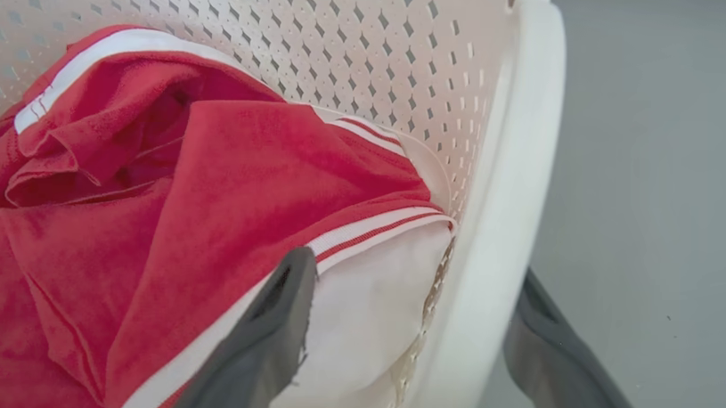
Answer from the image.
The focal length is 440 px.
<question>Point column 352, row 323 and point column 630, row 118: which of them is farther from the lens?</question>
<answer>Point column 630, row 118</answer>
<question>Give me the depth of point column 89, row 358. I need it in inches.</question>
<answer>Roughly 5.7 inches</answer>
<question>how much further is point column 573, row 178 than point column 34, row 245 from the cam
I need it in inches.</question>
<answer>Roughly 2.9 inches</answer>
